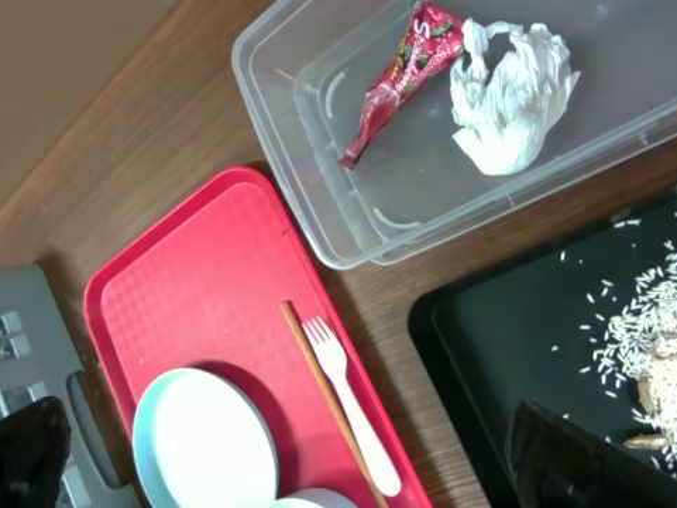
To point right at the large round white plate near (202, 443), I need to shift ninety-one millimetres left and three hundred nine millimetres down.
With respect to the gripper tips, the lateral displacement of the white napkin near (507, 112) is one hundred forty-two millimetres right.
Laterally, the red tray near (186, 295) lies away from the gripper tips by one hundred nine millimetres left.
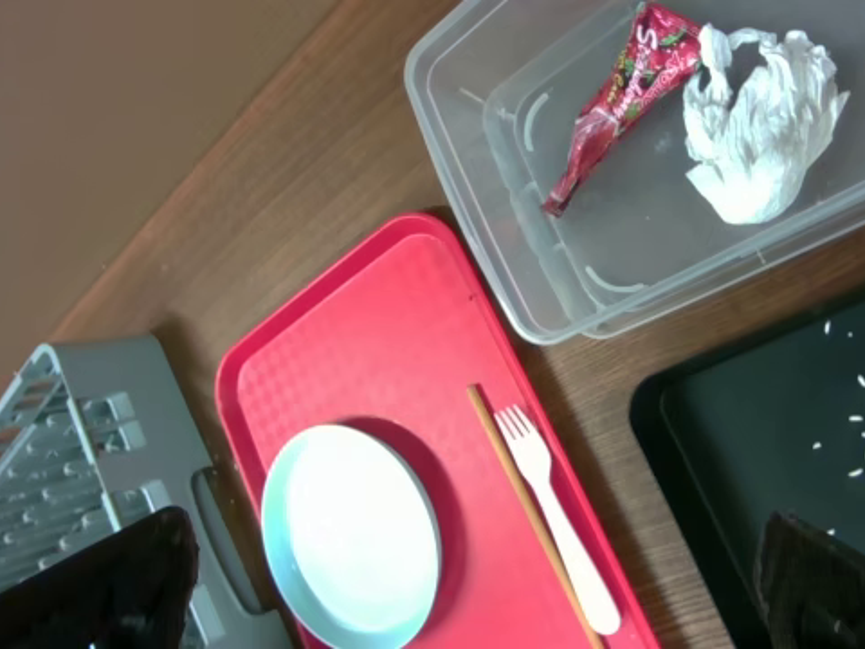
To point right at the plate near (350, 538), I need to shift one hundred seven millimetres left and two hundred ninety-six millimetres down.
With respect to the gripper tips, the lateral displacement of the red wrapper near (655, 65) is one hundred four millimetres right.
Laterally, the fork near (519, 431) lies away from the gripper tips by twenty-nine millimetres right.
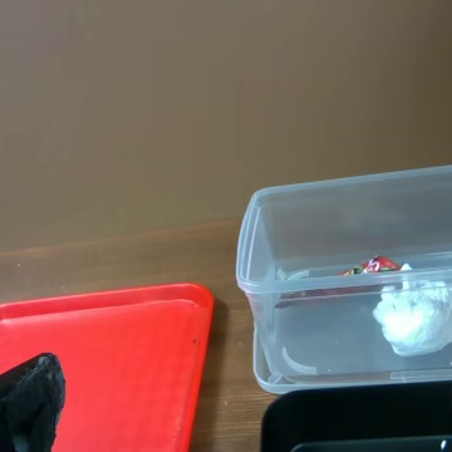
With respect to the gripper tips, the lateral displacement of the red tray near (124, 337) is one hundred thirty-eight millimetres left.
